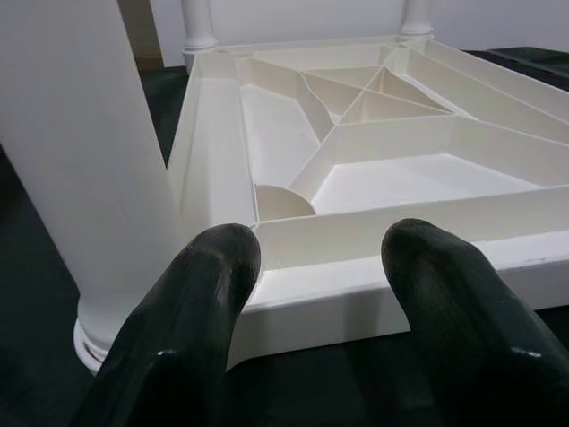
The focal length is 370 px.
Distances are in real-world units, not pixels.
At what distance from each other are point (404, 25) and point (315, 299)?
1.823 ft

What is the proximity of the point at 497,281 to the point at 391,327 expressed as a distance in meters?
0.090

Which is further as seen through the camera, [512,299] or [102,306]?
[102,306]

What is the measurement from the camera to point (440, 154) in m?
0.262

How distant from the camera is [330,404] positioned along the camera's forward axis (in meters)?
0.134

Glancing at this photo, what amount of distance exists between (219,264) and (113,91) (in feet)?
0.159

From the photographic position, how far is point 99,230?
0.098m

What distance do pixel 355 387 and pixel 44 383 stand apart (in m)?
0.124

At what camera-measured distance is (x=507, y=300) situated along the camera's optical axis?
0.202ft

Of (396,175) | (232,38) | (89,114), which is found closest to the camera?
(89,114)

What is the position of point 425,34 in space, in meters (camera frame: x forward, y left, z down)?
(0.550, -0.214, -0.272)

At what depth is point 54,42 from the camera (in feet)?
0.244

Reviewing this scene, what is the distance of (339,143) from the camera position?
0.810ft

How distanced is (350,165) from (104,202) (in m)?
0.188

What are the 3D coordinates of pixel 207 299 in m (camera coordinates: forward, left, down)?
(0.065, 0.014, 0.015)

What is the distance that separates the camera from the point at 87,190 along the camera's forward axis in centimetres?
9.2

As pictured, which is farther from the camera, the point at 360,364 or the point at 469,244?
the point at 360,364

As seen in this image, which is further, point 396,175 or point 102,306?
point 396,175

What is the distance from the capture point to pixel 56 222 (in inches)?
3.82

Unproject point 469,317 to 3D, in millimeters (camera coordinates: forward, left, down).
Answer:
(61, -31, 17)

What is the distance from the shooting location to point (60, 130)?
0.084 metres

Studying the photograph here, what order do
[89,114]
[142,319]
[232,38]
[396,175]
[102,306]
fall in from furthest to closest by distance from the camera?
[232,38], [396,175], [102,306], [89,114], [142,319]

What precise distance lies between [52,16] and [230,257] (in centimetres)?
6.0
